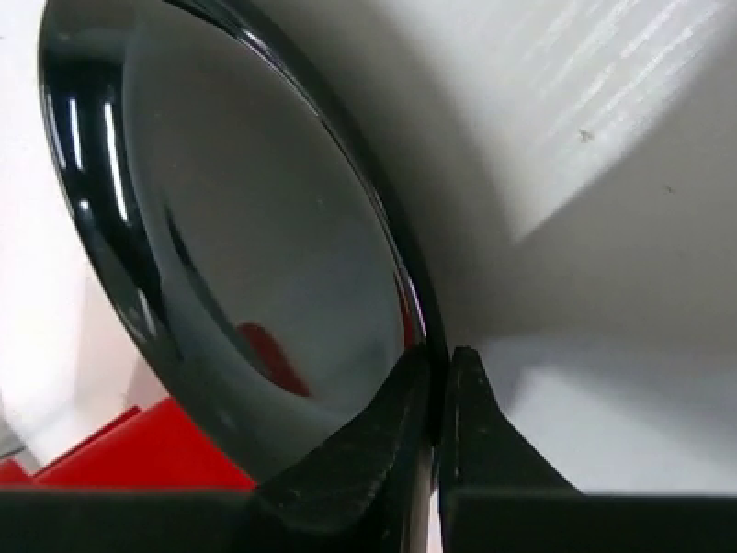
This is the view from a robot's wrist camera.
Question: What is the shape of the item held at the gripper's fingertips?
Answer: It is round with a raised rim.

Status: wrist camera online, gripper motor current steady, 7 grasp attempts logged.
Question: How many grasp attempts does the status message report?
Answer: 7 grasp attempts

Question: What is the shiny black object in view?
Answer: It is a black plate.

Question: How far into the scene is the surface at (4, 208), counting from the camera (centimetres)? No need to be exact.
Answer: approx. 38 cm

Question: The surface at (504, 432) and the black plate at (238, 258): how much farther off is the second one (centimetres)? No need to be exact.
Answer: approx. 11 cm

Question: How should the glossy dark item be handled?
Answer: Grip its rim firmly but gently.

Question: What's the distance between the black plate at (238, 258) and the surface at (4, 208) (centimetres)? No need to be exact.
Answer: approx. 23 cm

